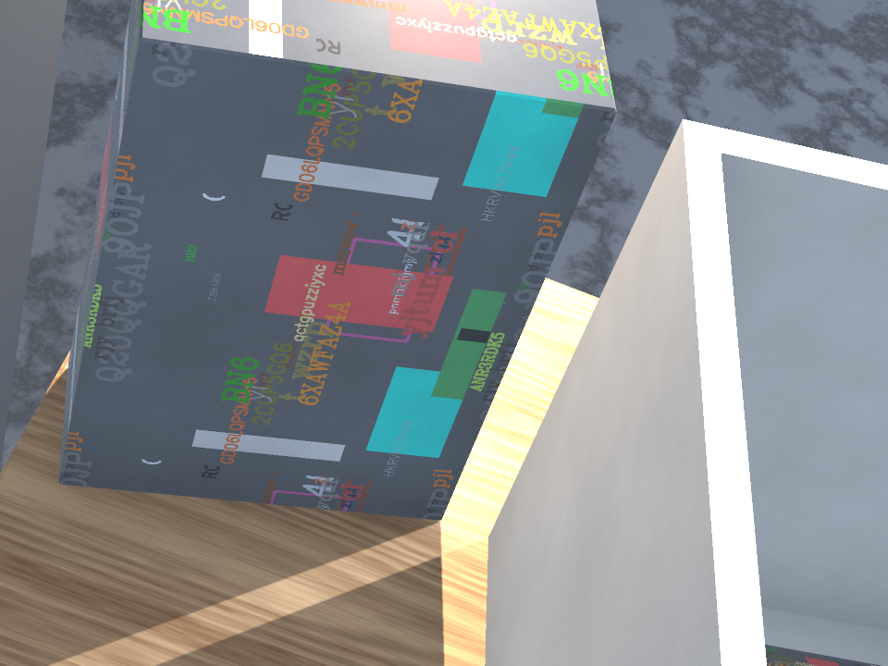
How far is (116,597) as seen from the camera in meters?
0.682

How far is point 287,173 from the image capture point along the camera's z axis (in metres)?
0.597

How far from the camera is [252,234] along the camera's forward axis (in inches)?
24.26

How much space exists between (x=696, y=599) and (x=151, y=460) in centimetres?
27.8

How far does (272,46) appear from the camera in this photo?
1.855 feet

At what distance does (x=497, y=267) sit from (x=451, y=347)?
0.136ft

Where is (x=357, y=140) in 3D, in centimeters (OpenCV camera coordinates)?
(-2.6, -5.9, 58.9)

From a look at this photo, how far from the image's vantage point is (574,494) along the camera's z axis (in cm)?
62.2

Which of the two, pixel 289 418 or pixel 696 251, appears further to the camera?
pixel 289 418

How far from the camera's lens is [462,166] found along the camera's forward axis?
0.600m

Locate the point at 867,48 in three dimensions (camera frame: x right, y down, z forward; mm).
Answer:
(556, -373, 2540)

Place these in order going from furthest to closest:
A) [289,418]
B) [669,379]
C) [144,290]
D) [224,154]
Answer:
[289,418] > [144,290] > [224,154] > [669,379]

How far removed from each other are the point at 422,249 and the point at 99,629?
17.8cm

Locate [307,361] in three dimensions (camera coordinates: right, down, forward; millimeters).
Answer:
(-47, 10, 665)

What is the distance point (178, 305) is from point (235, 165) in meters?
0.067

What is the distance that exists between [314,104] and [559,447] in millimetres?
155

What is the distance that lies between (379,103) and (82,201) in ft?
4.816

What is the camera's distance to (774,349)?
2.103 feet

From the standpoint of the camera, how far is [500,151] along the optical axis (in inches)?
23.47

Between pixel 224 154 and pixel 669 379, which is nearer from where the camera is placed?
pixel 669 379

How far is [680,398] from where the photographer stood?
52.8 cm

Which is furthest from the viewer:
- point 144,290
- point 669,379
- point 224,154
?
point 144,290

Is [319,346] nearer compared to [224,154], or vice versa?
[224,154]
